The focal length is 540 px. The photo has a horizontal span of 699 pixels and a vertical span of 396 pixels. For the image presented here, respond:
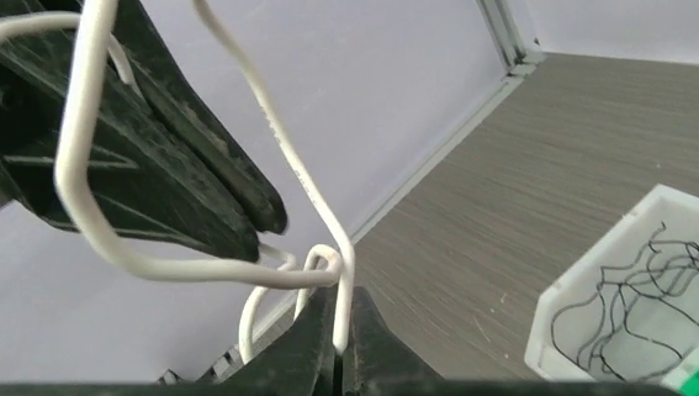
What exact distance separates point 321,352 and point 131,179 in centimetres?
8.1

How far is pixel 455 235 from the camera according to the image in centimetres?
64.2

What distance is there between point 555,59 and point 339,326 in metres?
0.780

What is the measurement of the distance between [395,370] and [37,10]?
0.115m

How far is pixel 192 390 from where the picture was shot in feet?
0.109

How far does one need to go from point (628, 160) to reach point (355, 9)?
15.65 inches

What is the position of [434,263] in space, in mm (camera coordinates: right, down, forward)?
(100, 78, 626)

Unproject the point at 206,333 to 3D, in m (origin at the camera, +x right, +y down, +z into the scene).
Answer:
(-0.208, 0.197, 0.763)

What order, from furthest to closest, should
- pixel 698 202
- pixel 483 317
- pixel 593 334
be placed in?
1. pixel 483 317
2. pixel 593 334
3. pixel 698 202

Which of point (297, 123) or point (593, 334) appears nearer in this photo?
point (593, 334)

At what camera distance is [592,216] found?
55.5 centimetres

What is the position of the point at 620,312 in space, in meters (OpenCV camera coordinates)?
(0.231, 0.098, 0.446)

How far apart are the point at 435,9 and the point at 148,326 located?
0.610m

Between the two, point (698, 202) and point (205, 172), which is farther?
point (698, 202)

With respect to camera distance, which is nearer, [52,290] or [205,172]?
[205,172]

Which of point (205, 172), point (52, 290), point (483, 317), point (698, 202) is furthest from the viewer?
point (52, 290)

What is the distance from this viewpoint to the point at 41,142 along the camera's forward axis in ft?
0.504

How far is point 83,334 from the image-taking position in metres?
0.676

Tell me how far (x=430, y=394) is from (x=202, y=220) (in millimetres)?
110

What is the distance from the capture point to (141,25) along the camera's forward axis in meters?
0.137

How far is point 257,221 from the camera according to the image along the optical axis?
5.26 inches

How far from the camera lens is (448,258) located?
24.45 inches

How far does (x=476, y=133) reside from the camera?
2.510 feet
